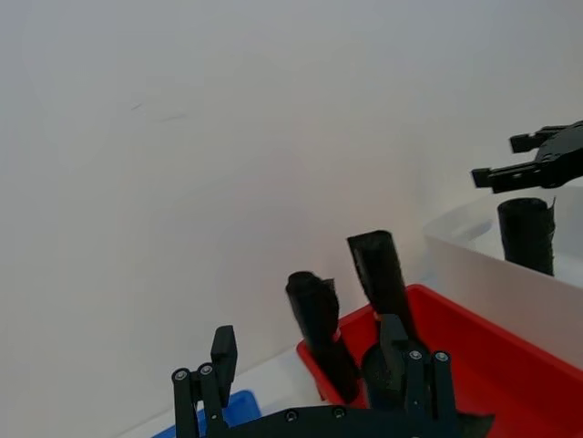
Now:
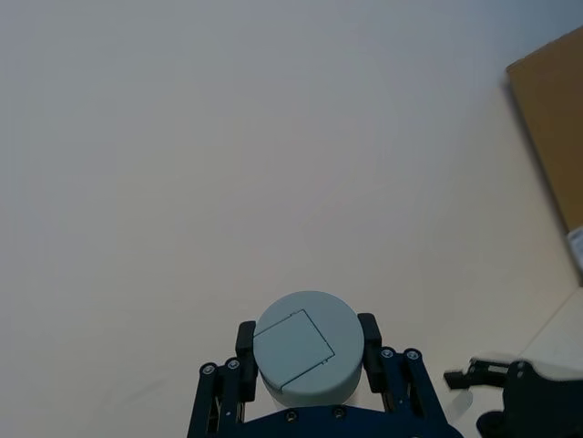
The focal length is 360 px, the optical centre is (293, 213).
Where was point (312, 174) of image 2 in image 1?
out of view
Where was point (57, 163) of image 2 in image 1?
out of view
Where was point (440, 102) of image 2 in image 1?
out of view
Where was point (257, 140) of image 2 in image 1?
out of view
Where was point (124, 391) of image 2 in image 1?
[147, 111]
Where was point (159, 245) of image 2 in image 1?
out of view
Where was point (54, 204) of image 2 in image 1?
out of view
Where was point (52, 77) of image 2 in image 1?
out of view
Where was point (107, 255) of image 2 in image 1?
out of view
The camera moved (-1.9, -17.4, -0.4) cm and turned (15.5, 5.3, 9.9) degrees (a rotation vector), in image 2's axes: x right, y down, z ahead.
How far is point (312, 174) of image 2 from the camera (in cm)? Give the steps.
Same point in image 1: out of view, so can't triangulate
Estimated depth ≈ 54.4 cm
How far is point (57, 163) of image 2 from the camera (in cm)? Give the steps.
Same point in image 1: out of view, so can't triangulate
Estimated depth ≈ 40.6 cm
